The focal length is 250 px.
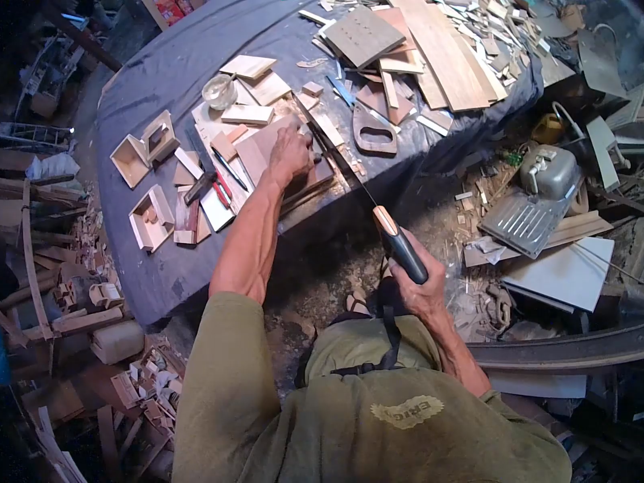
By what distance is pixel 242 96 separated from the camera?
550 mm

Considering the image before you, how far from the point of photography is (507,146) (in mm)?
1285

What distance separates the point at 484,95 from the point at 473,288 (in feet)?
3.612

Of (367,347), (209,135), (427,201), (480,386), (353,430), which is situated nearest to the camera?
(353,430)

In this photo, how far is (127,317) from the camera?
54.67 inches

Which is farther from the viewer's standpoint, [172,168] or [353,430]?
[172,168]

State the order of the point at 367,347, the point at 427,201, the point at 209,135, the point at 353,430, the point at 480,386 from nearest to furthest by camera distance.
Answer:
the point at 353,430, the point at 480,386, the point at 367,347, the point at 209,135, the point at 427,201

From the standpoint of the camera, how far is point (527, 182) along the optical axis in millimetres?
1013

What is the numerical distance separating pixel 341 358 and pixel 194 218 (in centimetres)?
44.7

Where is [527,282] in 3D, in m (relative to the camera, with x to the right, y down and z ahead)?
(1.107, 0.228, 0.984)

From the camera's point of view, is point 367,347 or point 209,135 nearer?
point 367,347

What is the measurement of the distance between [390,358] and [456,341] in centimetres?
12.0

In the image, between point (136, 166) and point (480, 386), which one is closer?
point (480, 386)

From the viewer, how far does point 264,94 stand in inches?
21.19

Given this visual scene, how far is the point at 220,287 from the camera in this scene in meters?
0.261

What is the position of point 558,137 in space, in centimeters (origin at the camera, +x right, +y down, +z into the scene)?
(204.4, -92.2, 124.9)

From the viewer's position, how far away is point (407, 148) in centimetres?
53.5

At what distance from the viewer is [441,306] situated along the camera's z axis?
1.081ft

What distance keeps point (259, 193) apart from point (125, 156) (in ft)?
2.168

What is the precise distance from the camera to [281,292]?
51.65 inches

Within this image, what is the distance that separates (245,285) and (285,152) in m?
0.249

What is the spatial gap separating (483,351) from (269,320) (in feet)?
4.054

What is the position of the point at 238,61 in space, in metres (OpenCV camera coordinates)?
(-0.266, -0.545, 0.574)
